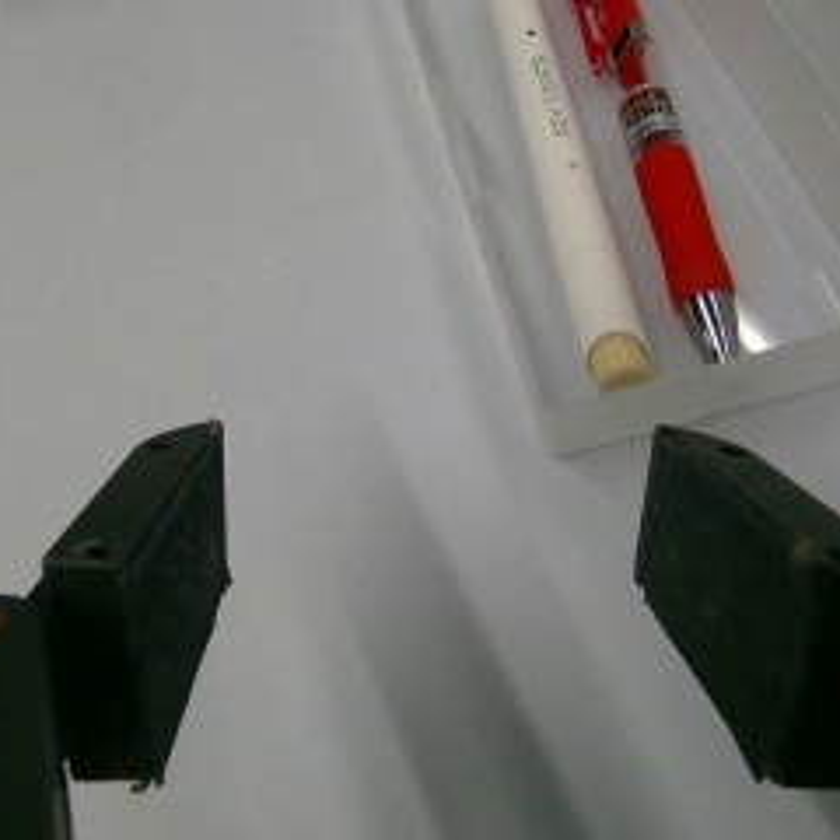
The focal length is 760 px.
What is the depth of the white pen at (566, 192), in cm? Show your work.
Actual size ≈ 1.1 cm
Opposite edges: (540, 201), (593, 184)
Apparent size = √((593 - 540)² + (201 - 184)²) = 56 px
Distance from the camera = focal length × actual size / apparent size = 760 × 1.1 / 56 = 14.9 cm
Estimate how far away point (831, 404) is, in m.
0.14
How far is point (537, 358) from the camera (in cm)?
15.8
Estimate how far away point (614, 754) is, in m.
0.12
